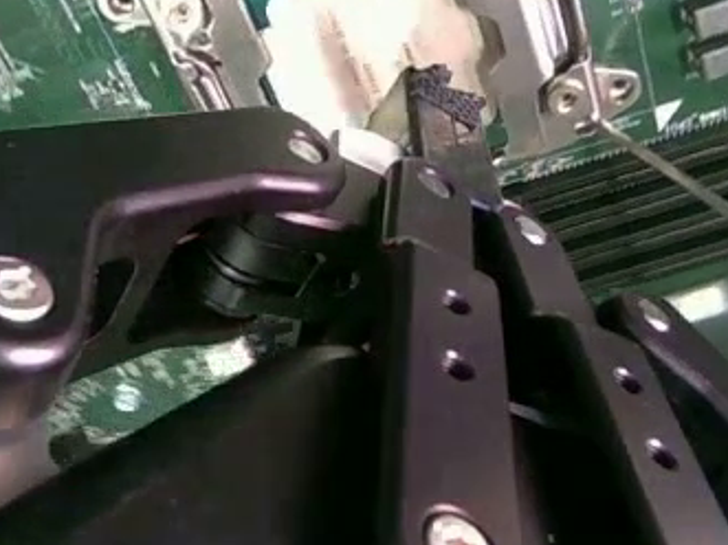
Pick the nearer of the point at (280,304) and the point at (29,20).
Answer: the point at (280,304)
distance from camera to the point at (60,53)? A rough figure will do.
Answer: 0.18 metres
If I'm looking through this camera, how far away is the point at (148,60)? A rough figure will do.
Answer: 0.18 metres
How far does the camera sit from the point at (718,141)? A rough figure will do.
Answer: 0.20 metres
